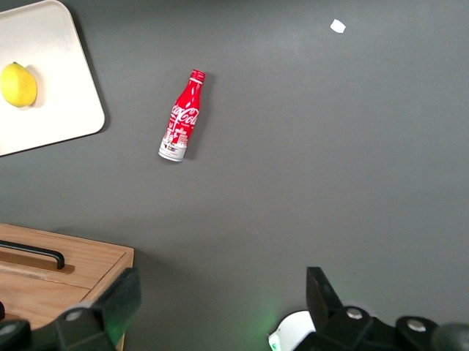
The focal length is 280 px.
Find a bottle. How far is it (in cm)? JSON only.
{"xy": [185, 112], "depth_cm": 56.0}
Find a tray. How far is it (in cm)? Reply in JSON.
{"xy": [39, 39], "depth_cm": 57.0}
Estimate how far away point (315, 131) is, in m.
0.61
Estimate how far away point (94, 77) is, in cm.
58.8
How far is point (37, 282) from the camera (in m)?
0.49
